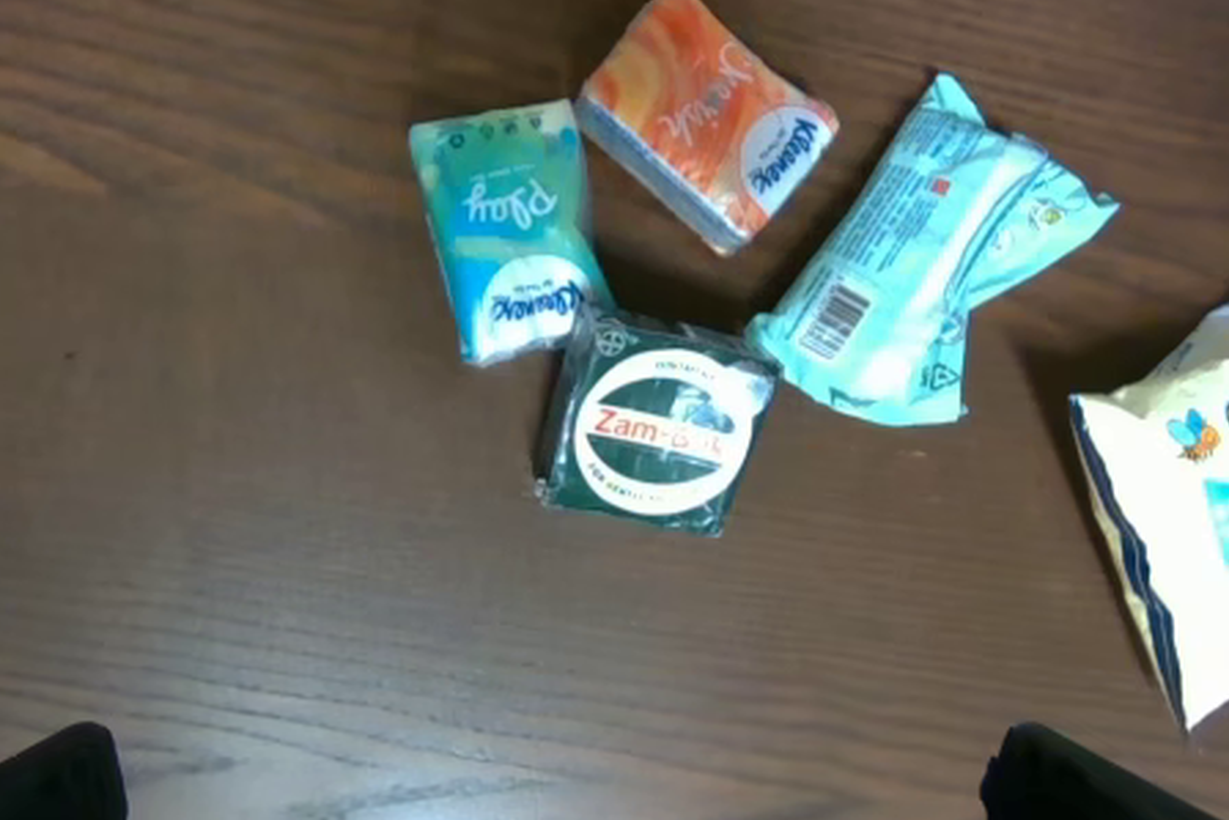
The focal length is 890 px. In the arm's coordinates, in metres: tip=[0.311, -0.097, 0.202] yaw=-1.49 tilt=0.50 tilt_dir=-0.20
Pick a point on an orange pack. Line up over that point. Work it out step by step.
Orange pack: pixel (717, 133)
Spot straight below the gripper: (453, 572)
Error right in the image ≈ 0.080 m
Error up in the image ≈ 0.143 m
Image right, in the arm's axes = (cos(yaw), sin(yaw)) = (cos(-1.49), sin(-1.49)) = (0.081, -0.997)
Image up, in the arm's axes = (-sin(yaw), cos(yaw)) = (0.997, 0.081)
Move = error right × image right + error up × image up = 0.080 × (0.081, -0.997) + 0.143 × (0.997, 0.081) = (0.149, -0.068) m
New position = tip + move = (0.311, -0.097) + (0.149, -0.068) = (0.460, -0.165) m
Length of the move = √(0.149² + (-0.068)²) = 0.164 m
Already lined up (within 0.02 m)? 0.164 ≥ 0.02, so no
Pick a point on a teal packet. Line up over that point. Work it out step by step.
Teal packet: pixel (972, 212)
Spot straight below the gripper: (453, 572)
Error right in the image ≈ 0.164 m
Error up in the image ≈ 0.121 m
Image right, in the arm's axes = (cos(yaw), sin(yaw)) = (cos(-1.49), sin(-1.49)) = (0.081, -0.997)
Image up, in the arm's axes = (-sin(yaw), cos(yaw)) = (0.997, 0.081)
Move = error right × image right + error up × image up = 0.164 × (0.081, -0.997) + 0.121 × (0.997, 0.081) = (0.134, -0.154) m
New position = tip + move = (0.311, -0.097) + (0.134, -0.154) = (0.445, -0.251) m
Length of the move = √(0.134² + (-0.154)²) = 0.204 m
Already lined up (within 0.02 m)? 0.204 ≥ 0.02, so no
